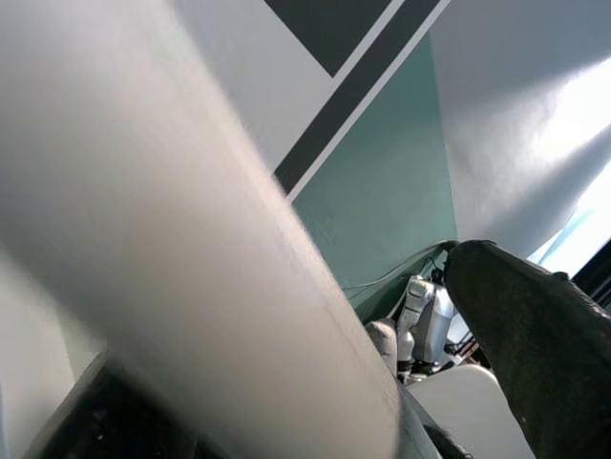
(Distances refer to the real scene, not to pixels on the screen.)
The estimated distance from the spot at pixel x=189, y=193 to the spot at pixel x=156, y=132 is 0.7 inches.
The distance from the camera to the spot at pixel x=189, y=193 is 3.0 inches.
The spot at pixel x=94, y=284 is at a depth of 3.2 inches.
